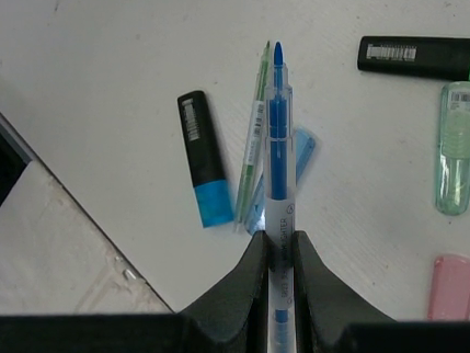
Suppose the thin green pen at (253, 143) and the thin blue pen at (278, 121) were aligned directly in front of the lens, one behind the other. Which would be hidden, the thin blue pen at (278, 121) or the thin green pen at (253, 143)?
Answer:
The thin green pen.
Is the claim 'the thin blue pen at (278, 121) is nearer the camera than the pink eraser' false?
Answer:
No.
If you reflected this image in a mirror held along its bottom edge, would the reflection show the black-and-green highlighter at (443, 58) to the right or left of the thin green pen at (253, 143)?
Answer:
Right.
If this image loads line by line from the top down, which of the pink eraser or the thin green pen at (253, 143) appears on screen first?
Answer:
The thin green pen.
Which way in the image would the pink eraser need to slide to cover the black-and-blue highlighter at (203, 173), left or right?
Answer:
Left.
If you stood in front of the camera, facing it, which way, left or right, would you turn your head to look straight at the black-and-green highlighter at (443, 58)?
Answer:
Left.
